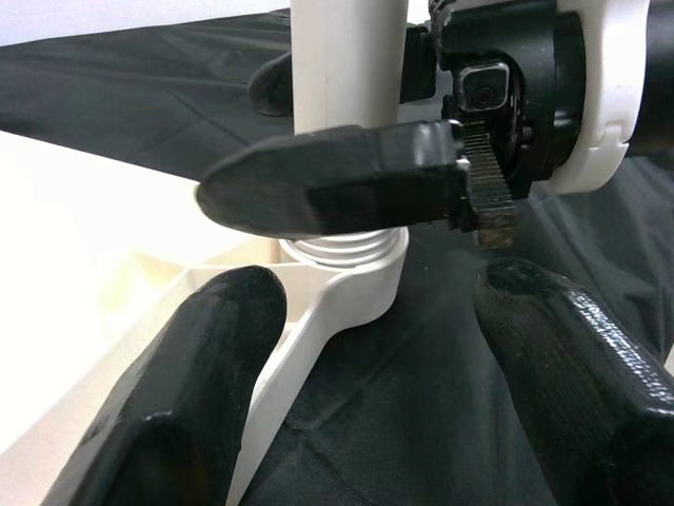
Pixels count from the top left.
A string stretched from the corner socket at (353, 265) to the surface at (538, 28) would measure 4 inches.
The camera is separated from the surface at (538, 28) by 4 inches.
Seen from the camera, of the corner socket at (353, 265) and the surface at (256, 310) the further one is the corner socket at (353, 265).
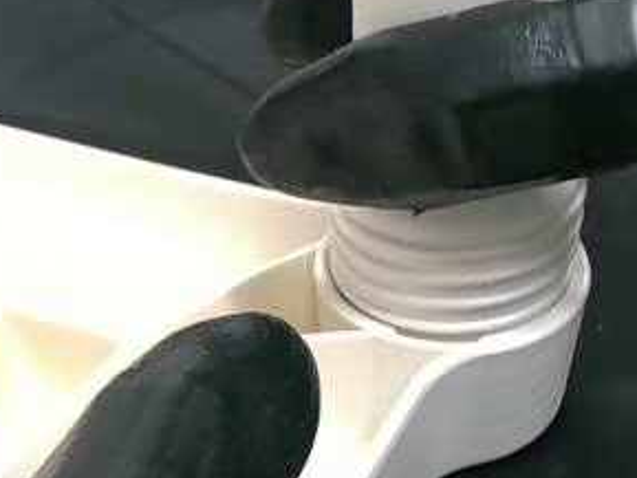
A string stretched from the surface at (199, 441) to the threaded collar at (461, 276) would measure 3 inches.
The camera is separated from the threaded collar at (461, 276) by 6 inches.
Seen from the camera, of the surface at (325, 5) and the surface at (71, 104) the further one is the surface at (71, 104).
